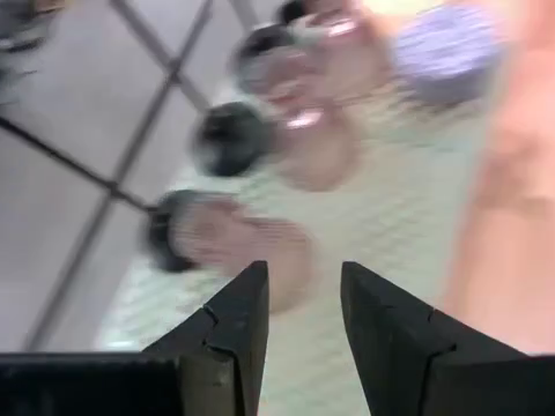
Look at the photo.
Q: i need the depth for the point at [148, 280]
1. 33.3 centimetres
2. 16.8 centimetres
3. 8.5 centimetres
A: 1.
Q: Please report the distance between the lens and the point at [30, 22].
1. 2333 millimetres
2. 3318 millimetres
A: 1.
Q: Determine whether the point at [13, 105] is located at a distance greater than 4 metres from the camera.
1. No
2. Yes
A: 1.
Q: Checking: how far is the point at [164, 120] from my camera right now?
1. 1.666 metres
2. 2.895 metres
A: 1.
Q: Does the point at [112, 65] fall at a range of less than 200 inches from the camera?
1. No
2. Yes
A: 2.
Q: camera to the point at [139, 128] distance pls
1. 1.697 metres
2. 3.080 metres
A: 1.
